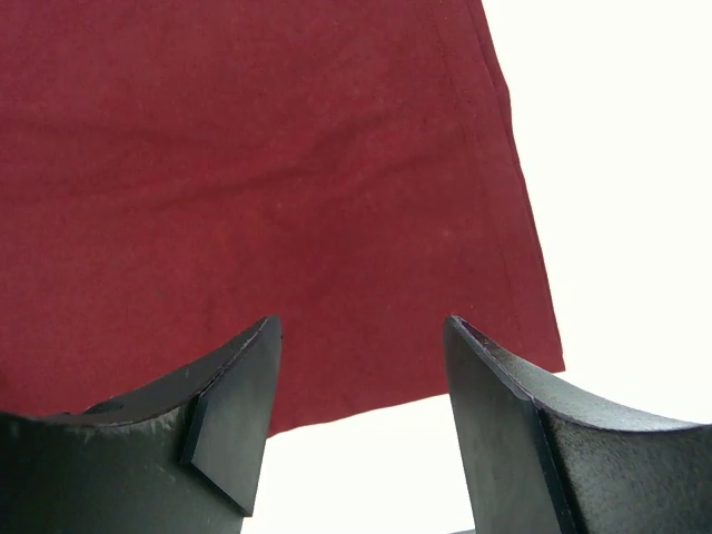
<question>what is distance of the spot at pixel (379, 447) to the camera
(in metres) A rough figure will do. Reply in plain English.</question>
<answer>Looking through the camera, the spot at pixel (379, 447) is about 0.29 metres away.</answer>
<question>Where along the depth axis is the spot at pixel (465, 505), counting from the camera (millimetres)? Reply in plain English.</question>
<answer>The range from the camera to the spot at pixel (465, 505) is 301 millimetres.</answer>
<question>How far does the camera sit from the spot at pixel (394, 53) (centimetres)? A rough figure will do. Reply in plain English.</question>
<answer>The spot at pixel (394, 53) is at a depth of 23 centimetres.</answer>
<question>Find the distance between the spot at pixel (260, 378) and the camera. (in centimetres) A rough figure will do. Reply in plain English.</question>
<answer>The depth of the spot at pixel (260, 378) is 12 centimetres.</answer>
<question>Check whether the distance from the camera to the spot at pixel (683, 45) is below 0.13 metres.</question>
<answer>no</answer>
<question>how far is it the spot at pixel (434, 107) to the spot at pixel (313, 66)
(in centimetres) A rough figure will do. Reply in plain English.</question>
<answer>The Euclidean distance from the spot at pixel (434, 107) to the spot at pixel (313, 66) measures 7 centimetres.</answer>
